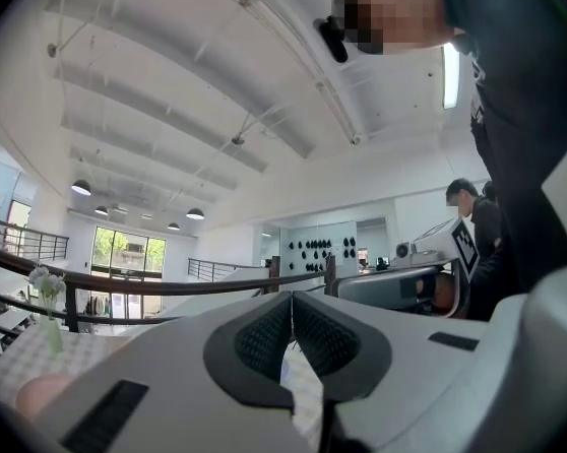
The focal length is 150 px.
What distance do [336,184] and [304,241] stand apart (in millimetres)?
2850

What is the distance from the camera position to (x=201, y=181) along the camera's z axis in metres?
4.492

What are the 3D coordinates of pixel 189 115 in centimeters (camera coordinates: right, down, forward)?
(-189.9, -218.3, 236.3)

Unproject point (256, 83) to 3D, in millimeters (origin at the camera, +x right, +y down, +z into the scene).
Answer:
(-440, -2190, 1809)

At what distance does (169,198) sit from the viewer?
17.464ft

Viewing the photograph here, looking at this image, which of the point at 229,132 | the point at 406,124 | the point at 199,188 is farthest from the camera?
the point at 199,188

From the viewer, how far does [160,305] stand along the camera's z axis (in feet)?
19.408

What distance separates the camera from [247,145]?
329.4cm

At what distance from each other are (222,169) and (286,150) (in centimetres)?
205.5

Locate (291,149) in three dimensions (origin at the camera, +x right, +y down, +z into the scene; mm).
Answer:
(155, -1648, 3063)

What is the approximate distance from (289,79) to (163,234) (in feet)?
23.747

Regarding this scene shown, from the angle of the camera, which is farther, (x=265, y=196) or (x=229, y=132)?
(x=265, y=196)

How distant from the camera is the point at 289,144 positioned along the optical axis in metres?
2.934

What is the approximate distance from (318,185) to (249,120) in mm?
1863

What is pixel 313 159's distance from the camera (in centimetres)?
327.1

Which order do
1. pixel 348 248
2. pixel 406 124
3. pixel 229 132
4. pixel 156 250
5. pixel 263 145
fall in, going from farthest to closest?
1. pixel 156 250
2. pixel 348 248
3. pixel 263 145
4. pixel 229 132
5. pixel 406 124

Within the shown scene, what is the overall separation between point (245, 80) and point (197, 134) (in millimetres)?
1628

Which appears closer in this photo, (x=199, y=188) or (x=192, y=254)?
(x=199, y=188)

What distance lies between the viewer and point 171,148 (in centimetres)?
318.3

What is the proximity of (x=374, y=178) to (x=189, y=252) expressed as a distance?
312.92 inches

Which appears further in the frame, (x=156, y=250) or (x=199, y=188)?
(x=156, y=250)

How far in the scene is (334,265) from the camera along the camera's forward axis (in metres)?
2.714

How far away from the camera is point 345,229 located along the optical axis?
4.462 m
